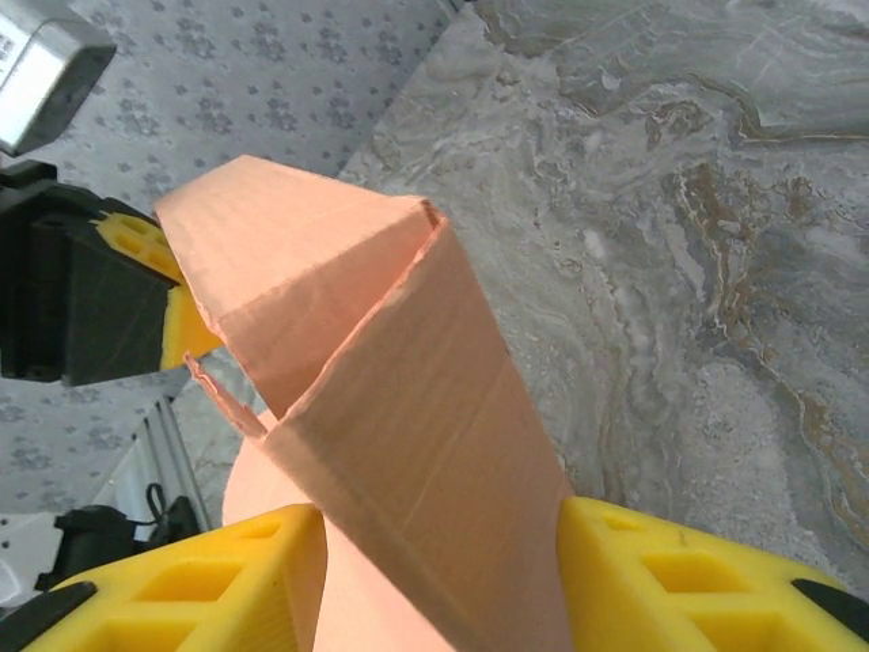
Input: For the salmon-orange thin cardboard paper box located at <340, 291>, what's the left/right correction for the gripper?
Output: It comes to 1.5cm left.
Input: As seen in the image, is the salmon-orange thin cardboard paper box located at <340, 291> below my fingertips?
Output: No.
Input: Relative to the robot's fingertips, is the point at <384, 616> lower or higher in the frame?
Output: The point at <384, 616> is lower in the frame.
